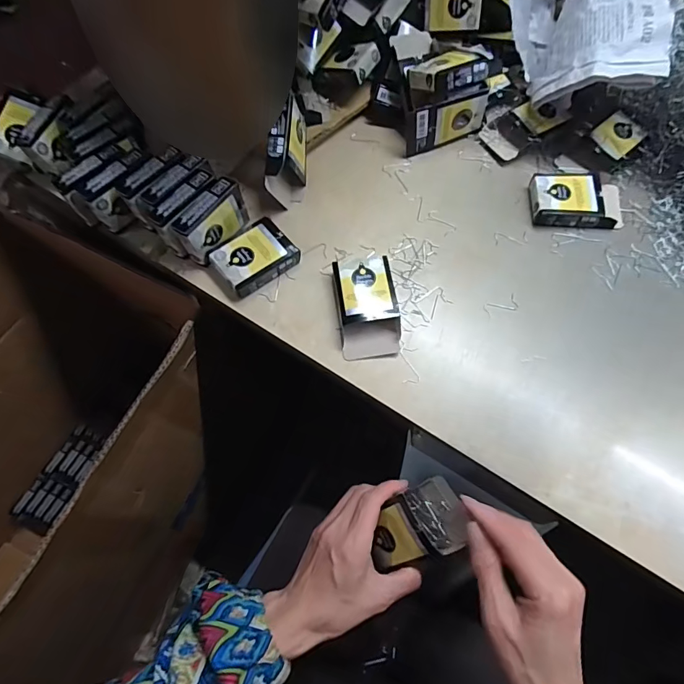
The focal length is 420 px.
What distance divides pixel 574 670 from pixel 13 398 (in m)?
0.844

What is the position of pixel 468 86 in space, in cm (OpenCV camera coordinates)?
(13.8, -27.4, 45.4)

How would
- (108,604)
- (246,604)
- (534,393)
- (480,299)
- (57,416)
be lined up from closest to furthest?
(246,604), (534,393), (480,299), (108,604), (57,416)

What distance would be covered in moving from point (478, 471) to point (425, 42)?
0.482m

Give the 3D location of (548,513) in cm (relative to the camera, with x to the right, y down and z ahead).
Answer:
(17.9, 14.8, 34.9)

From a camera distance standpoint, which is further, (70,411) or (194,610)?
(70,411)

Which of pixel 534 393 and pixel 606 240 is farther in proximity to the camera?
pixel 606 240

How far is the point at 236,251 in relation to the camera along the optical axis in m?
0.431

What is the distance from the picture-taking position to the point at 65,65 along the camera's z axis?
0.576 m

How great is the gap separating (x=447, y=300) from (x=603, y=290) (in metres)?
0.162

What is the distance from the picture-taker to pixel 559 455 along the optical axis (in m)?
0.359

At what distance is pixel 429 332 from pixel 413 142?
0.745 feet

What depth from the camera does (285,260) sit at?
0.436m

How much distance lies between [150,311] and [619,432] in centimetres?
75.6

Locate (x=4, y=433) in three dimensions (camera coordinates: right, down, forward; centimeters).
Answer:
(-55.6, 15.3, 74.3)

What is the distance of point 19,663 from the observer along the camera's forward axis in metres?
0.427

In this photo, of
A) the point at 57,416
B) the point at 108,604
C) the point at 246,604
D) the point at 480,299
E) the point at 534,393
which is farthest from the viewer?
the point at 57,416

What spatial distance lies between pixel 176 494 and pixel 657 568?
0.553 meters

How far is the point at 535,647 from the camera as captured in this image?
0.251 metres

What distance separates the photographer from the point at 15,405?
0.745 meters

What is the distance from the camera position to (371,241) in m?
0.461

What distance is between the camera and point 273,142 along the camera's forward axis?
1.413 ft

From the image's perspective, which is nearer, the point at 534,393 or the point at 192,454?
the point at 534,393
